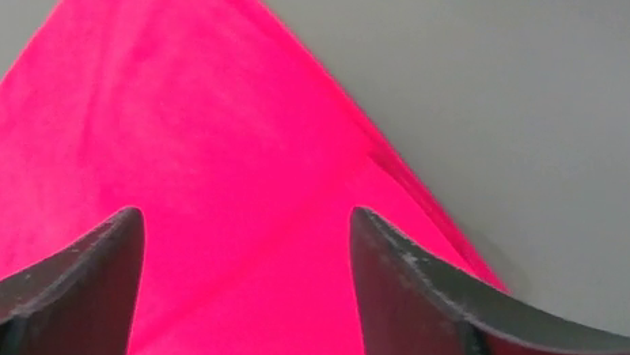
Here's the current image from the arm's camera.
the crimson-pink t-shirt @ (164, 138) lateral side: left
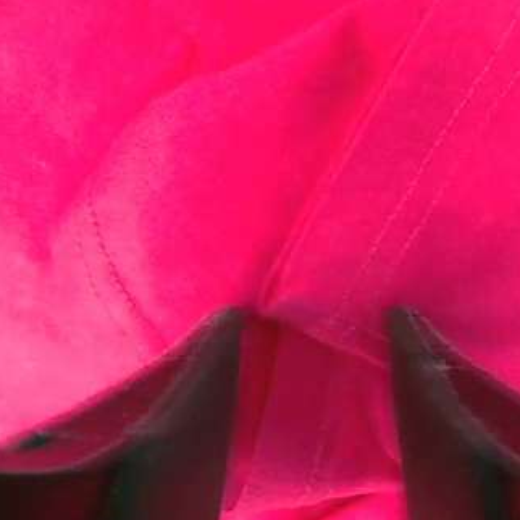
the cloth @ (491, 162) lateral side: right
